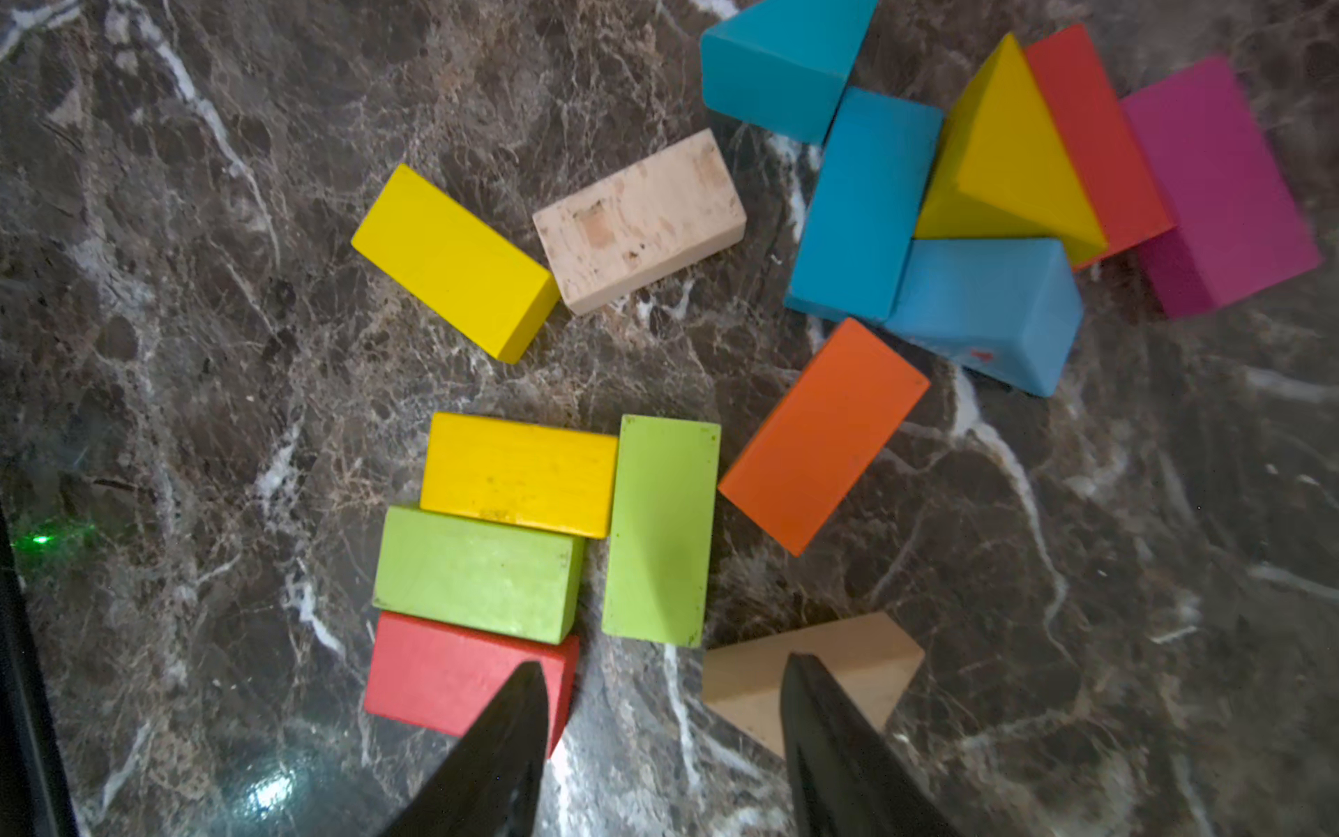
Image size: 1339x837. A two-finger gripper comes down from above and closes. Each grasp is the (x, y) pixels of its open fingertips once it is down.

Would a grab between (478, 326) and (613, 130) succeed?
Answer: No

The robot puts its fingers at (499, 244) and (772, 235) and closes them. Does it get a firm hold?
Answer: No

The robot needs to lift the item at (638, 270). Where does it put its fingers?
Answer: [[550, 178], [560, 375]]

